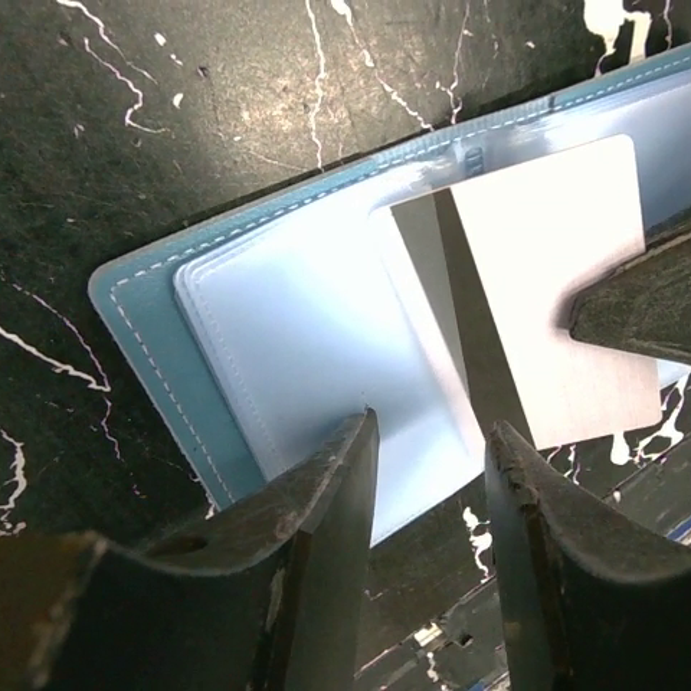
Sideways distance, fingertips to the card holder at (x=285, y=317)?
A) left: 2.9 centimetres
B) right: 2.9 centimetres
A
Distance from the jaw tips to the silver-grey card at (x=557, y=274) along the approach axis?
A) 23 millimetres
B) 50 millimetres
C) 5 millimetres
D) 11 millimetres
A
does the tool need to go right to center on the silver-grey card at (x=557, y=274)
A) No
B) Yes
B
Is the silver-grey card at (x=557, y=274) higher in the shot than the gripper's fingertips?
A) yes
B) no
A
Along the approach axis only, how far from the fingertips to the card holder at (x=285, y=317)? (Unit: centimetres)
0.5 centimetres
